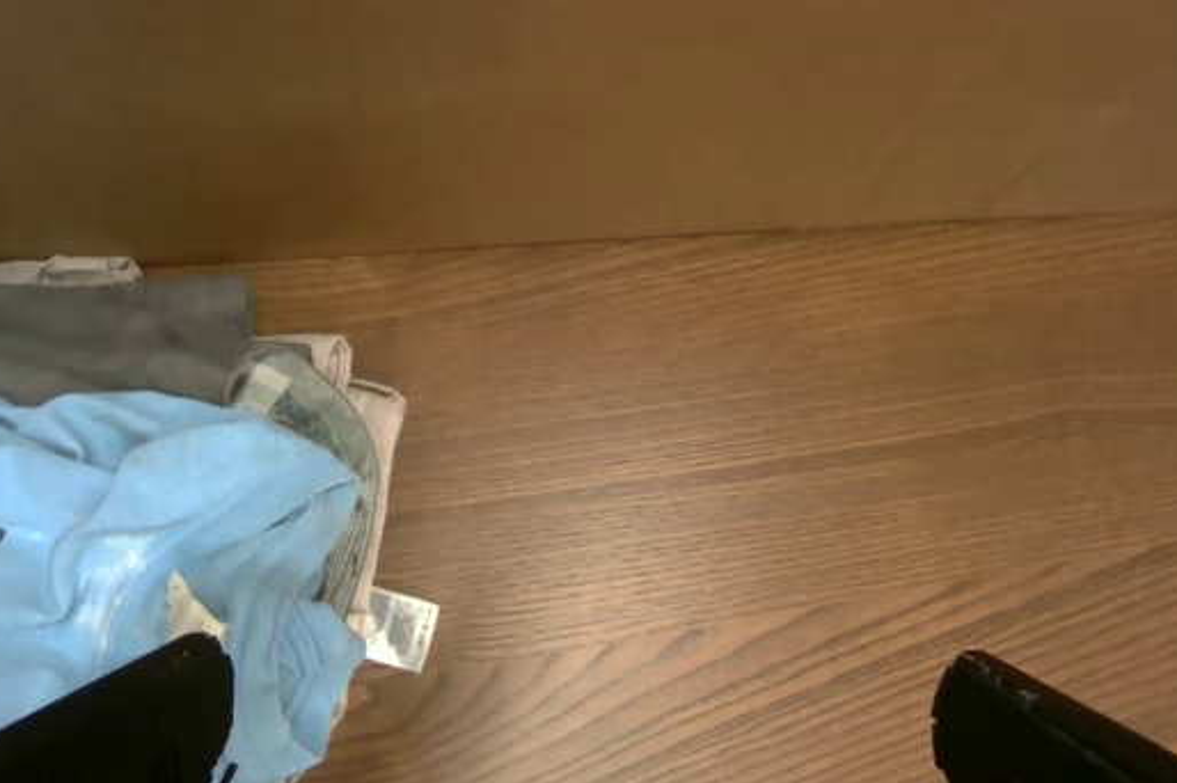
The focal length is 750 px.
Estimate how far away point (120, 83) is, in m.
0.290
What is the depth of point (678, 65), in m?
0.333
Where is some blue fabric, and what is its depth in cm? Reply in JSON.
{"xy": [33, 511], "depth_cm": 28.1}
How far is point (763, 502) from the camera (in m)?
0.463
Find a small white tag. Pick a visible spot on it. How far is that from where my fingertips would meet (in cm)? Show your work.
Where the fingertips would meet: pixel (581, 677), depth: about 9.5 cm
Small white tag: pixel (395, 628), depth: about 39.7 cm
Ahead = object depth - fingertip depth = 39.7 - 9.5 = 30.2 cm
Right of the fingertips: about -10.3 cm
Down from the fingertips: about 8.1 cm
Distance = sqrt(ahead^2 + right^2 + down^2) = sqrt(30.2^2 + (-10.3)^2 + 8.1^2) = 32.9 cm
